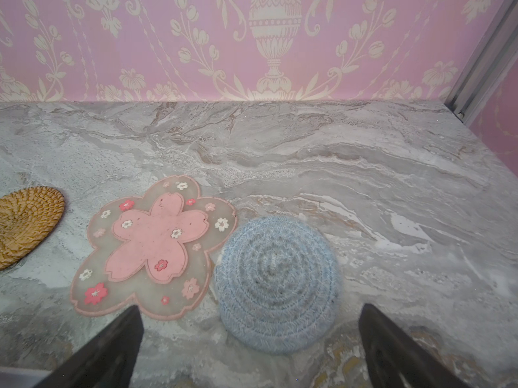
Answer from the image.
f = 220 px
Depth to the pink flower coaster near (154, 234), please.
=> 8.7 inches
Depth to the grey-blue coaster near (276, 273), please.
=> 7.4 inches
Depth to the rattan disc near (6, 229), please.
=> 9.1 inches
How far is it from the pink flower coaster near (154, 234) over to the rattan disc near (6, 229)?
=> 6.3 inches
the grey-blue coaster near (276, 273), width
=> 4.0 inches
